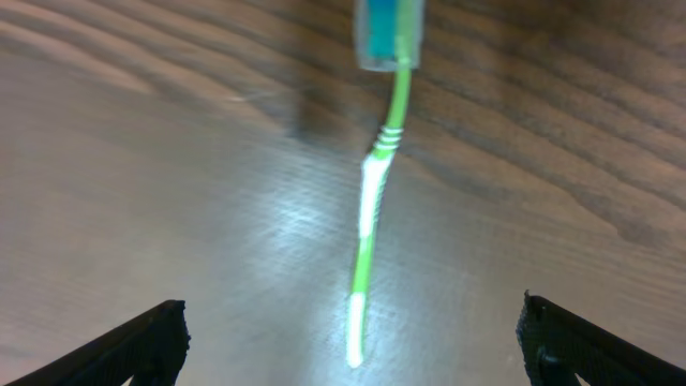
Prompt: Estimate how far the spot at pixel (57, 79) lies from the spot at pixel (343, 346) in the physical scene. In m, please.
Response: 0.191 m

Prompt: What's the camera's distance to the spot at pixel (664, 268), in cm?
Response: 16.0 cm

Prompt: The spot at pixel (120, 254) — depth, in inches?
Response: 7.3 in

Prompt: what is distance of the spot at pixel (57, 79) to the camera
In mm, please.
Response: 155 mm

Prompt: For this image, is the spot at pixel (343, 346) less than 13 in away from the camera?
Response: Yes

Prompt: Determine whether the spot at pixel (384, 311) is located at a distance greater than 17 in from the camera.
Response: No

